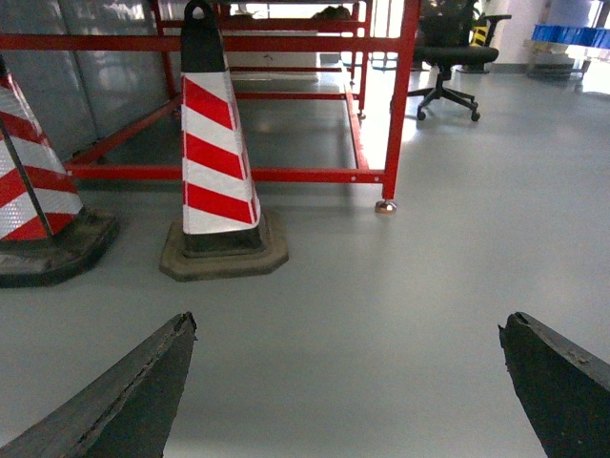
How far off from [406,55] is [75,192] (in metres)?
1.084

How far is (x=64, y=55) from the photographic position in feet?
5.251

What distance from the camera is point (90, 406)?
69mm

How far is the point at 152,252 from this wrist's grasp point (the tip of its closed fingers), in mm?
1189

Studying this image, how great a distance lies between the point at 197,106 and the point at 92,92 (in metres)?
1.193

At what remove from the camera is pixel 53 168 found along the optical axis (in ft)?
3.540

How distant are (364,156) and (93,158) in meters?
1.104

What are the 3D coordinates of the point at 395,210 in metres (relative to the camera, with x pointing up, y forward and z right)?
(0.101, 1.433, 0.315)

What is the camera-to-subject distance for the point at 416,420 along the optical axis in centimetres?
71.1

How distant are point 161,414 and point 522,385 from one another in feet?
0.276

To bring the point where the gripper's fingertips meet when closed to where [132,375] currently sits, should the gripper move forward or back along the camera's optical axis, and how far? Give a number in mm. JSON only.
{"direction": "back", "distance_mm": 24}

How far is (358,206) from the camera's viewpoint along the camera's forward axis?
1.459m

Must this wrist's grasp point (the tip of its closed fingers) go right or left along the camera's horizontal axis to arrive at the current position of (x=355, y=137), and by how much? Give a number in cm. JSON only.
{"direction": "right", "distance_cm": 18.9}

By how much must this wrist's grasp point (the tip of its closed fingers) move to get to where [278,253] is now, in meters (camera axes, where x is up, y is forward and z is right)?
(-0.024, 1.026, -0.103)

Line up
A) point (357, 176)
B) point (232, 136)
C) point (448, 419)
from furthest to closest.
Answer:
point (357, 176) → point (232, 136) → point (448, 419)

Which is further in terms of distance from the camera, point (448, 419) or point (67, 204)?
point (67, 204)

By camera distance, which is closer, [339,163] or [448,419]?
[448,419]

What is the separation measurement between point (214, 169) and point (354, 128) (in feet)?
3.368

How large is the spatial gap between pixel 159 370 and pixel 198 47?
0.969 m

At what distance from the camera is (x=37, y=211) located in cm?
101.3

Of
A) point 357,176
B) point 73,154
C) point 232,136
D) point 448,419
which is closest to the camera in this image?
point 448,419

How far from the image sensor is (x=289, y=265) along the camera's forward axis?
1.121 m

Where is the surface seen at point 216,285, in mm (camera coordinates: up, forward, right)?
(-132, 1039, -255)

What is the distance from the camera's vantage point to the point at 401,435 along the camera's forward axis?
0.688m

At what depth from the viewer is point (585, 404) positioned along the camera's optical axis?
71 millimetres

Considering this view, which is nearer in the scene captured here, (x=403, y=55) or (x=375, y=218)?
(x=403, y=55)

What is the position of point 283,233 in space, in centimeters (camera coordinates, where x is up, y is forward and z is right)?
(1.3, 122.5, -8.7)
